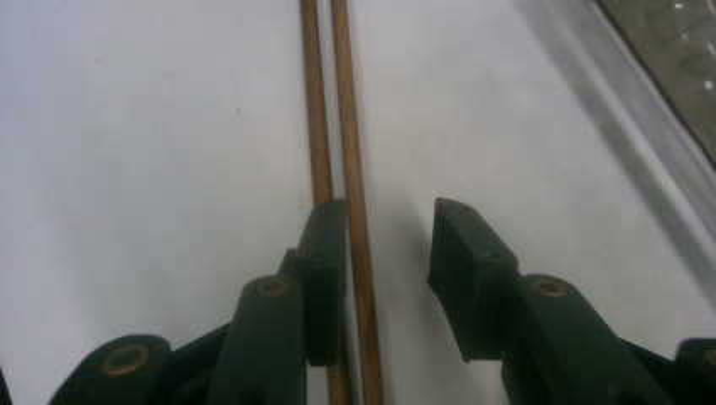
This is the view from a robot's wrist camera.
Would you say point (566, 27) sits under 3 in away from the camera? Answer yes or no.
no

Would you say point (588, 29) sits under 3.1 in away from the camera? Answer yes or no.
no

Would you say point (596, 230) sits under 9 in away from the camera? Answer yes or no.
yes

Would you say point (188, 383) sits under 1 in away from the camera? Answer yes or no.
no

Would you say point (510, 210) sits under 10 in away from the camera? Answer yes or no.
yes

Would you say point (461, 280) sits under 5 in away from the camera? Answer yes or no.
yes

